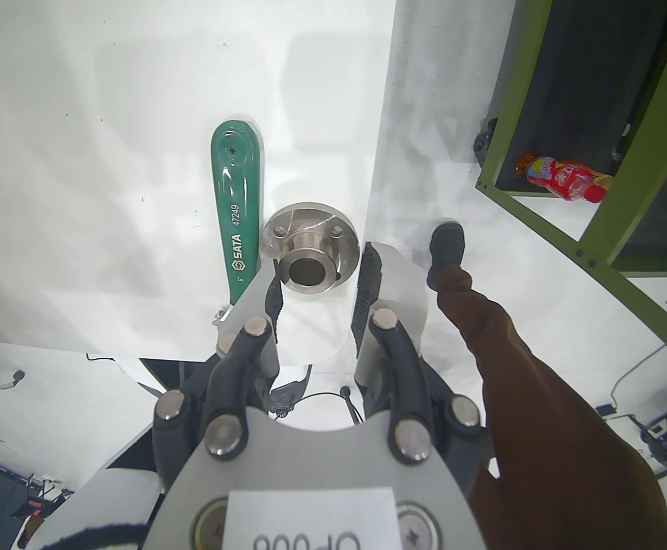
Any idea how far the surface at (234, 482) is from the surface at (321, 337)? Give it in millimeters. The 3D distance between the surface at (234, 482) and the surface at (321, 337) comes to 145 millimeters.
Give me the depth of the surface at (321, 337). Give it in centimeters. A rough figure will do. From the lens, the surface at (321, 337) is about 20 centimeters away.
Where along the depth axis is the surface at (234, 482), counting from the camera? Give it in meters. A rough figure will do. From the lens, the surface at (234, 482) is about 0.05 meters away.
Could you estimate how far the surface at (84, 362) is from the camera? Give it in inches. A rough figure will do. In camera coordinates, the surface at (84, 362) has a depth of 51 inches.
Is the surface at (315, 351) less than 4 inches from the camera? No
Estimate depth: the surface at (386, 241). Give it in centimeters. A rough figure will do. Relative to the camera, the surface at (386, 241) sits at a depth of 84 centimeters.
